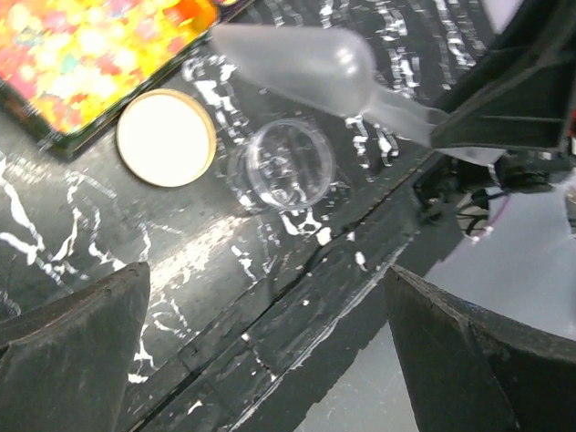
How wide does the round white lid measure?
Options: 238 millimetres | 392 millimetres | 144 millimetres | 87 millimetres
87 millimetres

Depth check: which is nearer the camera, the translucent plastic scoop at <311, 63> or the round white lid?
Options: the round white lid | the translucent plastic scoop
the translucent plastic scoop

